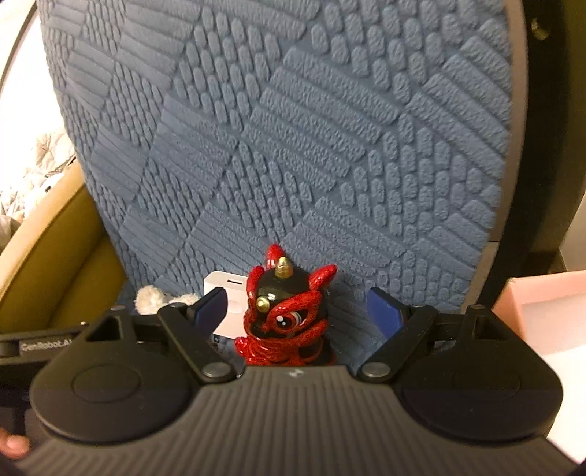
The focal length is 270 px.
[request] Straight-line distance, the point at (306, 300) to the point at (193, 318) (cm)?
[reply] 6.2
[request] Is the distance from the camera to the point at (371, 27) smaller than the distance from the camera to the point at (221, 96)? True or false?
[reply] True.
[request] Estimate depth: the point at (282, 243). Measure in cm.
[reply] 14.9
